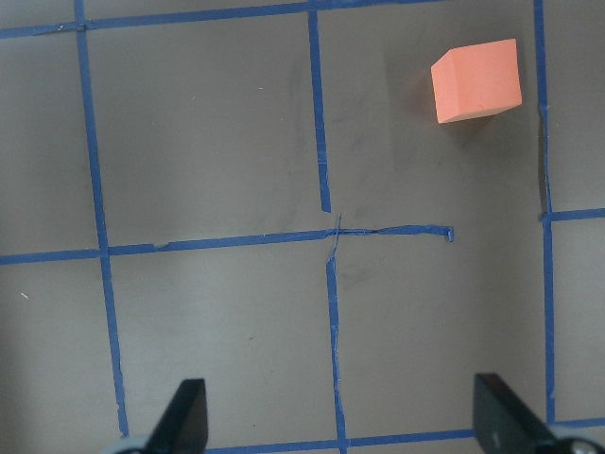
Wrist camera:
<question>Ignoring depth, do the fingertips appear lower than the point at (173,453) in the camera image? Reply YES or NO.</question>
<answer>NO</answer>
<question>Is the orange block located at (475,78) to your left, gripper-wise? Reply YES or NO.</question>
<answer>NO</answer>
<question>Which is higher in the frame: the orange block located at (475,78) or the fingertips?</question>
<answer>The orange block located at (475,78)</answer>
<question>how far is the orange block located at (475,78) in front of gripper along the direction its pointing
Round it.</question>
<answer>Roughly 27 centimeters</answer>
